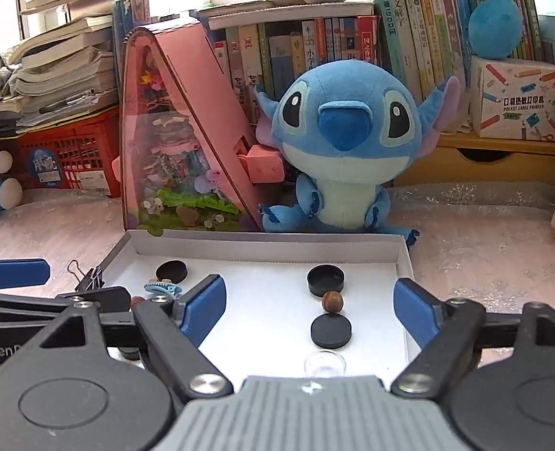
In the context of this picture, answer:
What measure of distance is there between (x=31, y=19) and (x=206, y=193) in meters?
0.695

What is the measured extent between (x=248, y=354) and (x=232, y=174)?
7.14 inches

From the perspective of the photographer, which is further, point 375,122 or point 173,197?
point 173,197

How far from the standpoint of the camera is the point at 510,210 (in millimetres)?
365

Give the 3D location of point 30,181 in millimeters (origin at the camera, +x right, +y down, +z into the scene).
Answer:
(-474, -72, 556)

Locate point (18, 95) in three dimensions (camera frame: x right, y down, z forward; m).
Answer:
(-0.439, -0.199, 0.448)

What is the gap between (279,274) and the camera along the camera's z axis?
34.5cm

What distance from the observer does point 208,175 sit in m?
0.358

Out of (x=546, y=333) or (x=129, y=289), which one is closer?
(x=546, y=333)

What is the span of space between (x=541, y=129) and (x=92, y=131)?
0.616m

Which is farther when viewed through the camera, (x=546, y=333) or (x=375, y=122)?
(x=375, y=122)

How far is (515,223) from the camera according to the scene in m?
0.355

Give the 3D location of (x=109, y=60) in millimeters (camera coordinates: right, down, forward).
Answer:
(-236, -217, 410)

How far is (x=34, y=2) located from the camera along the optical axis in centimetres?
37.1

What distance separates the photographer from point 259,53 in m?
0.414

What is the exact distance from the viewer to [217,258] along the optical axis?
0.375 meters

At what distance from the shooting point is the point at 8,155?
0.494 meters

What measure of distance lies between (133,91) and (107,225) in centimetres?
20.6

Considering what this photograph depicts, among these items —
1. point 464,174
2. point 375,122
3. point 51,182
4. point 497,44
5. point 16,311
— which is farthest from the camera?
point 51,182

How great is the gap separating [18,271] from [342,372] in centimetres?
24.3

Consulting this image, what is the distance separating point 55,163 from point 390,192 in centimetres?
53.3

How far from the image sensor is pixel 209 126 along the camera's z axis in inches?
13.60

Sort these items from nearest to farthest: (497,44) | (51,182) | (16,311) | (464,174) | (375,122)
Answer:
(16,311), (375,122), (497,44), (464,174), (51,182)
